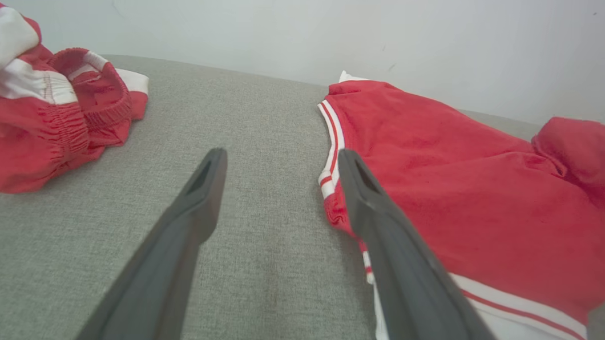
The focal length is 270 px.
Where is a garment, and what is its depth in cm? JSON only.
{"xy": [21, 110], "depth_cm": 15.9}
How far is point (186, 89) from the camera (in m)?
0.338
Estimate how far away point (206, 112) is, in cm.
29.6
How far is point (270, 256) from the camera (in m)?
0.181
